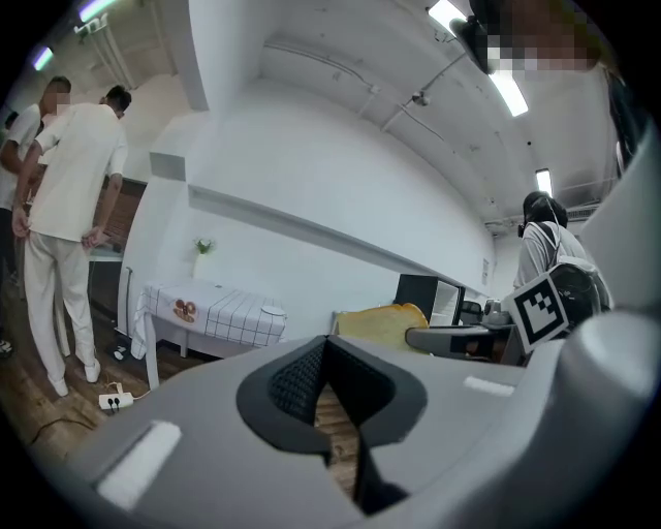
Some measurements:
1. I need the actual distance from pixel (386, 239) to the plate seen at (272, 309), not the on-screen one. (Unit: cm) Roughly is fine. Answer in JSON.
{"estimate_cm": 115}
2. I need the actual distance from pixel (391, 317) to pixel (274, 269), not the on-screen one. (Unit: cm) Roughly is fine. Answer in JSON.
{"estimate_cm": 112}
3. I need the actual distance from pixel (332, 275) to pixel (245, 216), not the on-screen one. (Unit: cm) Roughly is fine. Answer in JSON.
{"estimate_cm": 86}
4. I need the actual distance from pixel (268, 356) to pixel (215, 315), not the on-screen one. (Unit: cm) Roughly is fine. Answer in JSON.
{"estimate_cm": 73}
